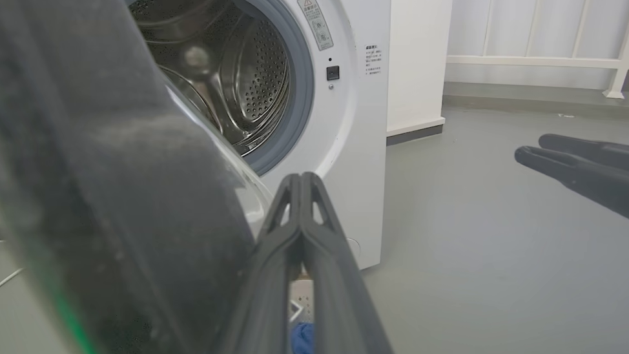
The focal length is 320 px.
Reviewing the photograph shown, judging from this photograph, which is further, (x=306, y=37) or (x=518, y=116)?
(x=518, y=116)

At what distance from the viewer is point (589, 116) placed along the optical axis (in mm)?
1455

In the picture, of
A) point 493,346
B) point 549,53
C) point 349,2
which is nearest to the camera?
point 349,2

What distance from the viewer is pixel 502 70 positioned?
1.766m

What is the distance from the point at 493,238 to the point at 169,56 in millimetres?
947

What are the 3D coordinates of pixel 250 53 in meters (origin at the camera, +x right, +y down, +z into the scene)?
(-0.169, -0.324, 0.817)

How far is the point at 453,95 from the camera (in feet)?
5.605

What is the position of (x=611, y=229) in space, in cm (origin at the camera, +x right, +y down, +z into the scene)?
(79.4, 14.0, 82.3)

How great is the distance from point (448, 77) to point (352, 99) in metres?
1.617

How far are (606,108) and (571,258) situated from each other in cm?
115.3

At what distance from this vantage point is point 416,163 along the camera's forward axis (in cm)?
121.1

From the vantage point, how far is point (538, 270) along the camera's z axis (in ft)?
2.404

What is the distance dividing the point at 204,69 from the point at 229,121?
0.151 m

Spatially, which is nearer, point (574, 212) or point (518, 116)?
point (574, 212)

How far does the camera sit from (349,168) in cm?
59.3

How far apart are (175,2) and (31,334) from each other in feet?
2.653

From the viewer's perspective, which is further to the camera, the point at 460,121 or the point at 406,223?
the point at 460,121

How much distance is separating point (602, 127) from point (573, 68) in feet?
1.348

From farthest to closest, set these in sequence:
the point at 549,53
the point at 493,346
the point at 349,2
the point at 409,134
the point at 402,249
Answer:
the point at 549,53, the point at 409,134, the point at 402,249, the point at 493,346, the point at 349,2

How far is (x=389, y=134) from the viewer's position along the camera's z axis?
132.5 cm

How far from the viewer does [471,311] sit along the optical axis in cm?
66.2

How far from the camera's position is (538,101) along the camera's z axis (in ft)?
5.191

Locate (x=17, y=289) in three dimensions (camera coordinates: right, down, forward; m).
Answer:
(-0.779, 0.297, 0.815)
